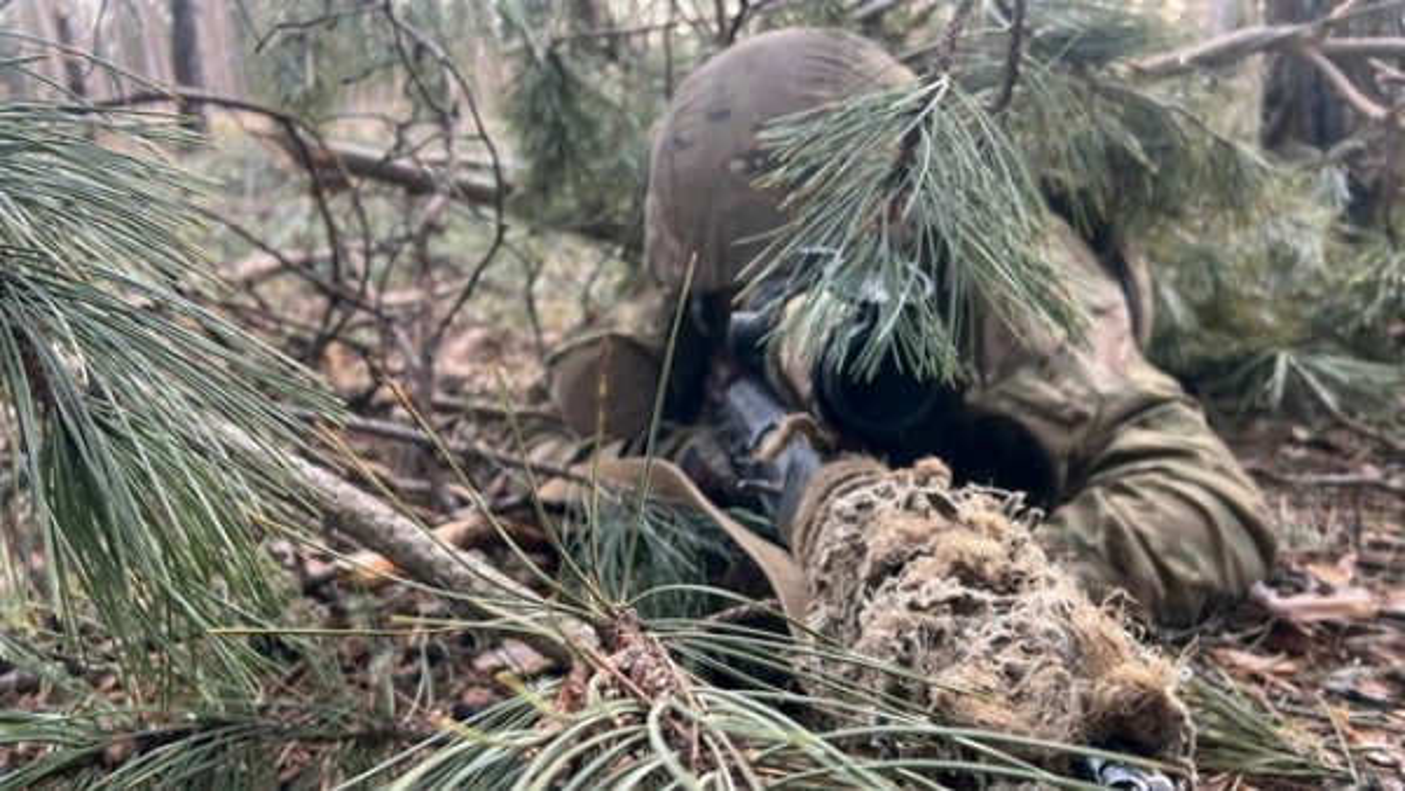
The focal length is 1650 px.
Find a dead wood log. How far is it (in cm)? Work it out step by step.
Location: (443, 565)
Edges: (291, 459), (584, 649)
Apparent span = sqrt((584 - 291)^2 + (649 - 459)^2) = 349 px
Physical span: about 21.6 cm
Depth = focal length * physical span / apparent span = 1650 * 21.6 / 349 = 102.1 cm
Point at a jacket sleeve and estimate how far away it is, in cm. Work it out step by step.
Location: (1129, 466)
Edges: (994, 326), (1223, 602)
Apparent span = sqrt((1223 - 994)^2 + (602 - 326)^2) = 359 px
Physical span: about 26.6 cm
Depth = focal length * physical span / apparent span = 1650 * 26.6 / 359 = 122.3 cm
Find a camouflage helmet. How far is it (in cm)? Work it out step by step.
Location: (731, 150)
Edges: (649, 272), (827, 31)
Apparent span = sqrt((827 - 649)^2 + (272 - 31)^2) = 300 px
Physical span: about 25.7 cm
Depth = focal length * physical span / apparent span = 1650 * 25.7 / 300 = 141.3 cm
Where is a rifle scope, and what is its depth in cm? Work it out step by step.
Location: (846, 387)
Edges: (731, 321), (921, 417)
Apparent span = sqrt((921 - 731)^2 + (417 - 321)^2) = 213 px
Physical span: about 14.4 cm
Depth = focal length * physical span / apparent span = 1650 * 14.4 / 213 = 111.5 cm
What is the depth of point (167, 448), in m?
0.79
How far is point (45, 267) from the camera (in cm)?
79.4
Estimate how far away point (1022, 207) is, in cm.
96.8
